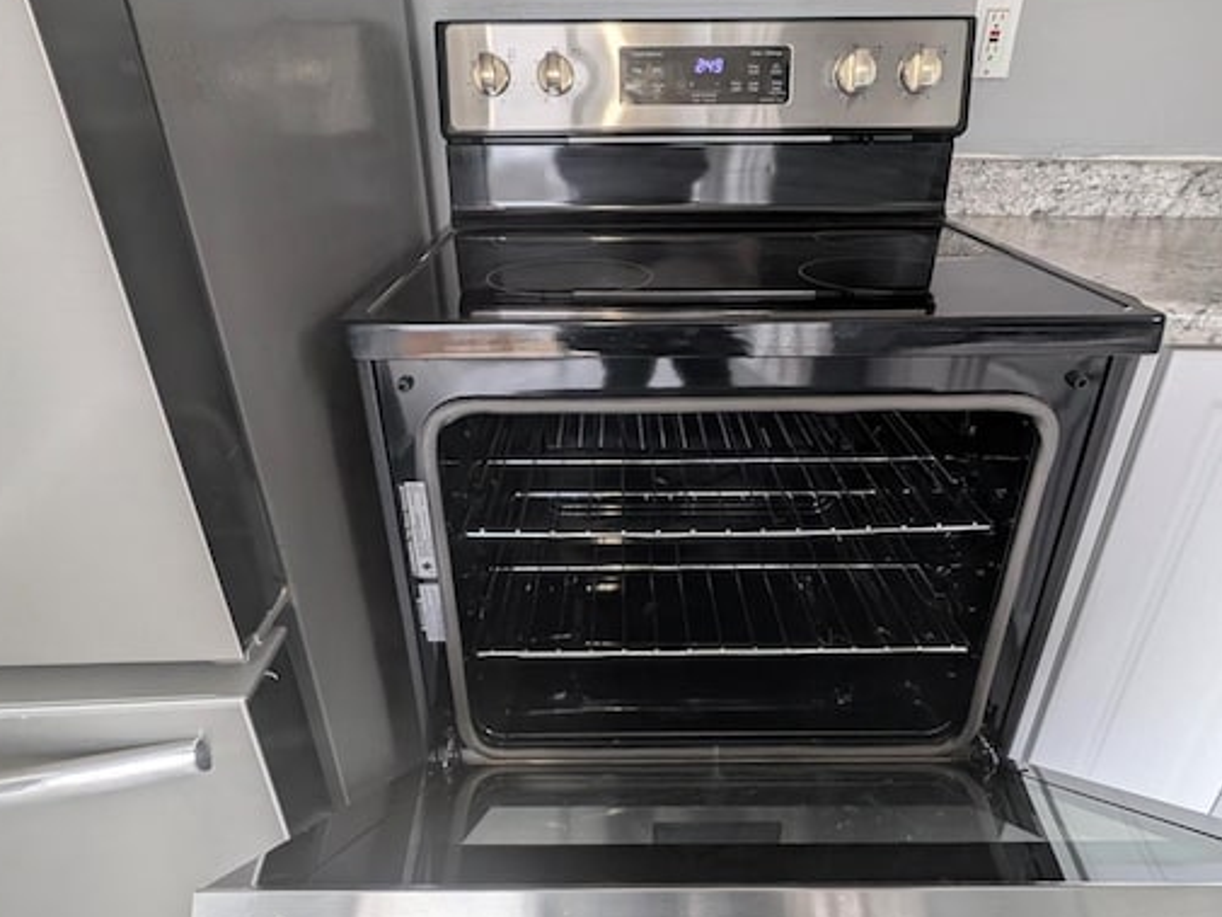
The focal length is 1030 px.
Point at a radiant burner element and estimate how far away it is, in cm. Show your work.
Position in the image: (569, 277)
Opposite edges: (487, 279), (652, 274)
Size in pixels = sqrt((652 - 487)^2 + (279 - 274)^2) = 165 px
Actual size ≈ 17.2 cm
Distance from the camera = focal length * actual size / size in pixels = 1030 * 17.2 / 165 = 107.4 cm
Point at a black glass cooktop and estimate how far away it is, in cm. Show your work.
Position in the image: (722, 274)
Opposite edges: (366, 303), (1143, 310)
Size in pixels = sqrt((1143 - 366)^2 + (310 - 303)^2) = 777 px
Actual size ≈ 79.9 cm
Distance from the camera = focal length * actual size / size in pixels = 1030 * 79.9 / 777 = 105.9 cm
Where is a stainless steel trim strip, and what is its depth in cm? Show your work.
Position in the image: (748, 337)
Opposite edges: (349, 337), (1162, 330)
Size in pixels = sqrt((1162 - 349)^2 + (337 - 330)^2) = 813 px
Actual size ≈ 67.3 cm
Distance from the camera = focal length * actual size / size in pixels = 1030 * 67.3 / 813 = 85.3 cm
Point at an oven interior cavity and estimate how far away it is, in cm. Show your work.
Position in the image: (727, 572)
Opposite edges: (446, 586), (1007, 557)
Size in pixels = sqrt((1007 - 446)^2 + (586 - 557)^2) = 562 px
Actual size ≈ 62.3 cm
Distance from the camera = focal length * actual size / size in pixels = 1030 * 62.3 / 562 = 114.2 cm
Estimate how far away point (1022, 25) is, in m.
1.383
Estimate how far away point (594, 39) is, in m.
1.253
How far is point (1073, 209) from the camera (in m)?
1.468
